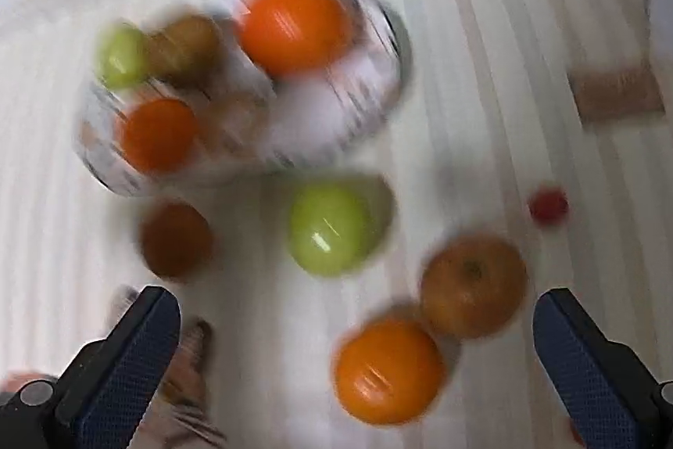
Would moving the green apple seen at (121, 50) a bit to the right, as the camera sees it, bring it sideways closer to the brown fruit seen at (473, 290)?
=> yes
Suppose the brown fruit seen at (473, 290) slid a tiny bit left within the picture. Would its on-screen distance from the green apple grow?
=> no
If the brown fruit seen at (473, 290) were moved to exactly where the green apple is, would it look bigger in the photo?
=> no
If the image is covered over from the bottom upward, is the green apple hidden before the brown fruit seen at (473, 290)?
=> no
